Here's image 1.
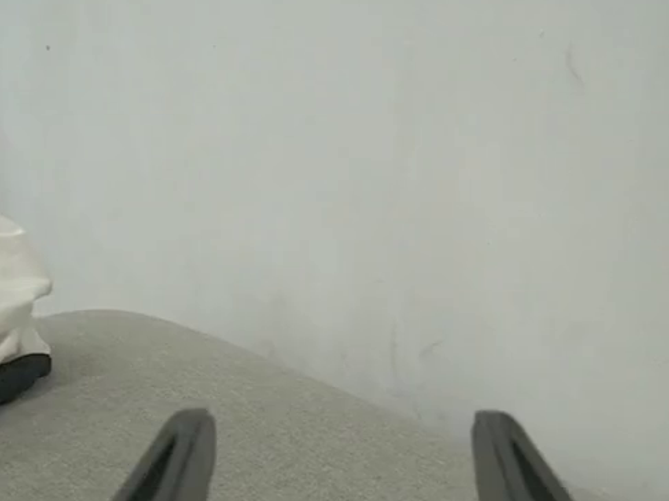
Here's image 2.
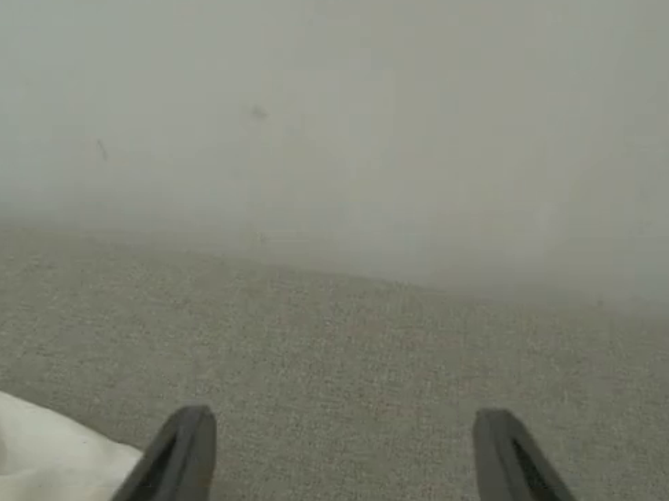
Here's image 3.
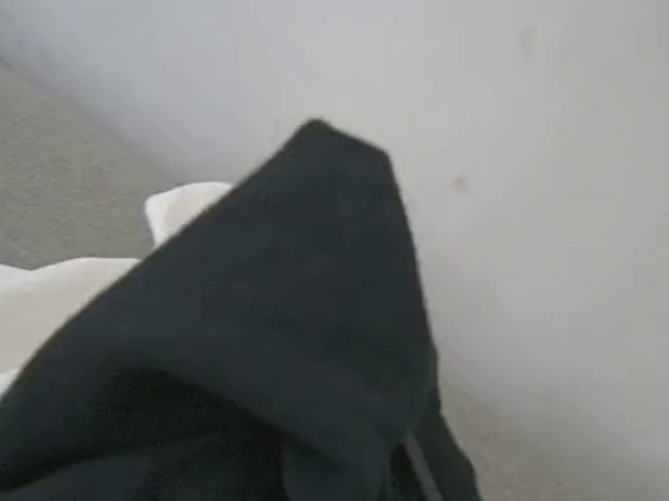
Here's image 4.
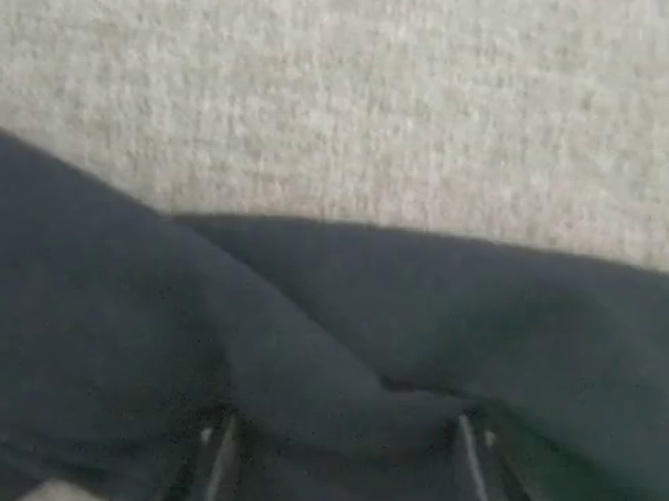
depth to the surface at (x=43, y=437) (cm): 8.8
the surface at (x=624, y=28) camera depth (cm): 12.1
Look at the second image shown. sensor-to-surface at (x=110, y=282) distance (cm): 40.1
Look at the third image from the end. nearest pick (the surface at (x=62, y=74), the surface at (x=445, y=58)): surface at (x=445, y=58)
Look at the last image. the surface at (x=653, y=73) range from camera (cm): 12.0
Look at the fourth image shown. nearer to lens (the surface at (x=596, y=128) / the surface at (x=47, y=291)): surface at (x=47, y=291)
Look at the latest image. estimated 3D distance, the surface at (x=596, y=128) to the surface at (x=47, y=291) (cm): 8.9
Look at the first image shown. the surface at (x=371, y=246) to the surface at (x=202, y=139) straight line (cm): 22.7
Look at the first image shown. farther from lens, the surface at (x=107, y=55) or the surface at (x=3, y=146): surface at (x=3, y=146)
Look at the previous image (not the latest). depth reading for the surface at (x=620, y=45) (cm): 32.5
